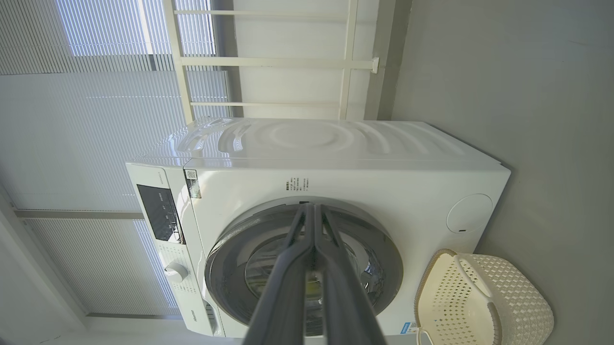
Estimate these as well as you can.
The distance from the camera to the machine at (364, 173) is 0.448 metres.
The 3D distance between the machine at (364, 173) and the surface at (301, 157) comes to 0.132 metres.
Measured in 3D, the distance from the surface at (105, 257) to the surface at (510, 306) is 2.093 metres.
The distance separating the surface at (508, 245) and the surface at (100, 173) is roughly 1.782 metres.
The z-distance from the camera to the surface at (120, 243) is 1.488 metres.
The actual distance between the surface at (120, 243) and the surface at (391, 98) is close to 1.819 metres.
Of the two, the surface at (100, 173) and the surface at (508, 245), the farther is the surface at (100, 173).
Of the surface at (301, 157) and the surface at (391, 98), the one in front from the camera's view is the surface at (301, 157).
